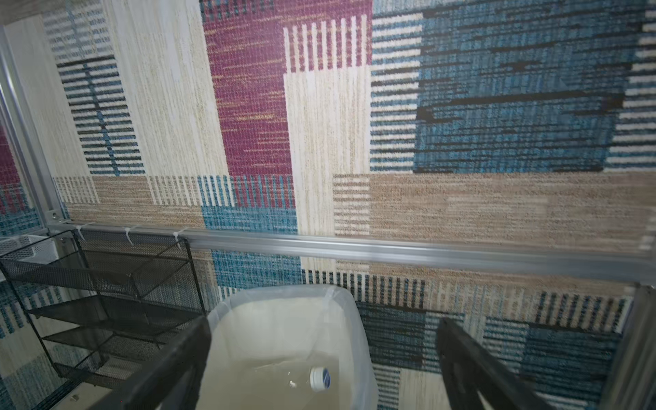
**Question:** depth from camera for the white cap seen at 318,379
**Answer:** That's 39.6 centimeters.

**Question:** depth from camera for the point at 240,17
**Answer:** That's 36.4 centimeters.

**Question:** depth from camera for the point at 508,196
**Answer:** That's 36.0 centimeters.

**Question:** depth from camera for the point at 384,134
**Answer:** That's 37.1 centimeters.

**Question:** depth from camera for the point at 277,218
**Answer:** That's 46.1 centimeters.

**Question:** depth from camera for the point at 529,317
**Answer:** That's 40.8 centimeters.

